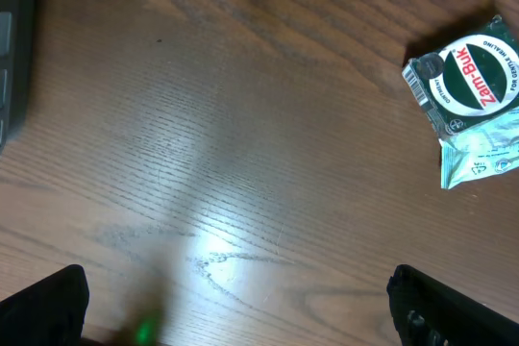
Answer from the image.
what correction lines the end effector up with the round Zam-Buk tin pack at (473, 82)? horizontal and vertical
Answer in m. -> right 0.17, up 0.04
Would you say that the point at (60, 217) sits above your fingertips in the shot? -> yes
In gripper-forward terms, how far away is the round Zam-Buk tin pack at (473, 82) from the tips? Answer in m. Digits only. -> 0.15
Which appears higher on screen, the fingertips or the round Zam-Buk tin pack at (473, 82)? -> the round Zam-Buk tin pack at (473, 82)
